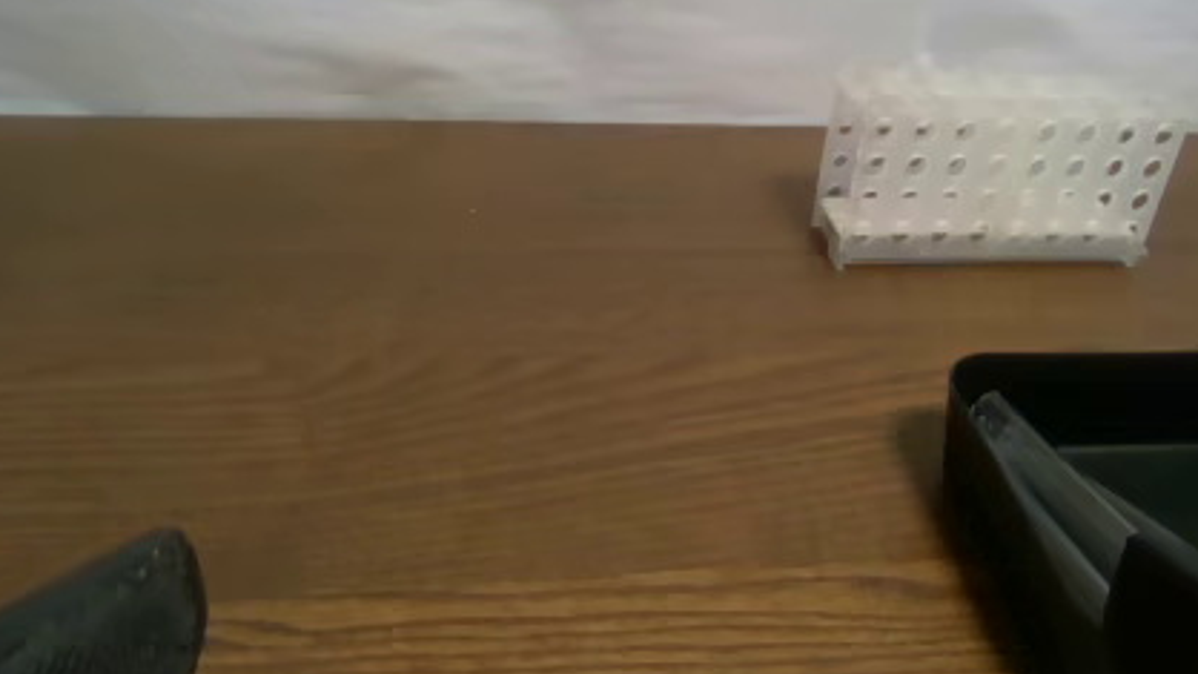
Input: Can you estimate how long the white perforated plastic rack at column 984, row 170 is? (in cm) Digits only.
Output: 18.8
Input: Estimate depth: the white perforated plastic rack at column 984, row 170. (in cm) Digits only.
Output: 47.9
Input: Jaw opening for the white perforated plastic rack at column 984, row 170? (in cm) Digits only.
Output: 9.7
